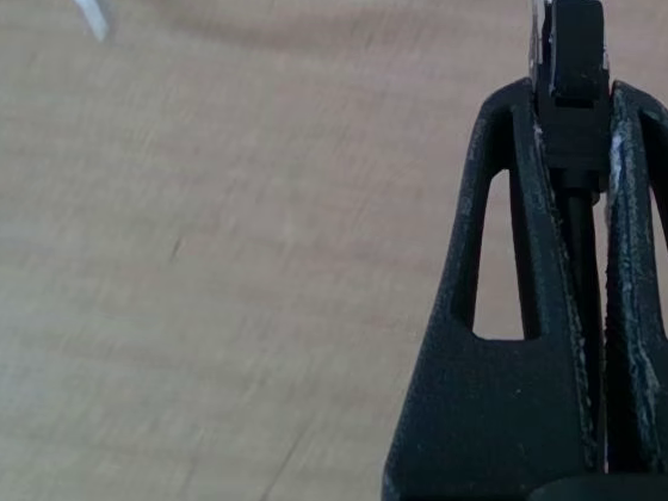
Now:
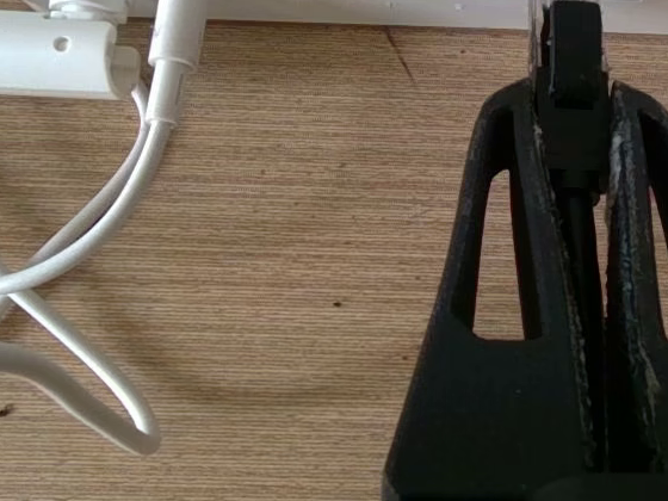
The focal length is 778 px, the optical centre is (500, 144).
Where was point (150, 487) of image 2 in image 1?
[110, 95]
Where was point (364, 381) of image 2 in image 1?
[314, 38]
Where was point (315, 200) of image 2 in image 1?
out of view
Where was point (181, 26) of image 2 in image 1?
out of view
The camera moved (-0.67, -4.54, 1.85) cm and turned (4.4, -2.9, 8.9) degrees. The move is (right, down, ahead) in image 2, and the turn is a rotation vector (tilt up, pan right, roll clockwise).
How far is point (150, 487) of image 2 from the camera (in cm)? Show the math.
In image 1: (110, 95)
Lens distortion: small
Without the rotation = (110, 95) rotated by (-4.4, 2.9, -8.9) degrees = (159, 212)
Disparity in y = 212 − 487 = -275 px
Pixels from centre = 212 − 144 = 68 px
Depth = (focal length × move down − pixels from centre × move ahead) ÷ disparity = (778 × (-4.54) − 68 × 1.85) ÷ (-275) = (-3532.12 − 125.8) ÷ (-275) = -3657.92 ÷ (-275) = 13.3 cm
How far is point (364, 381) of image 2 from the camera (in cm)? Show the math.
In image 1: (314, 38)
Lens distortion: small
Without the rotation = (314, 38) rotated by (-4.4, 2.9, -8.9) degrees = (347, 125)
Disparity in y = 125 − 381 = -256 px
Pixels from centre = 125 − 144 = -19 px
Depth = (focal length × move down − pixels from centre × move ahead) ÷ disparity = (778 × (-4.54) − (-19) × 1.85) ÷ (-256) = (-3532.12 − (-35.15)) ÷ (-256) = -3496.97 ÷ (-256) = 13.7 cm
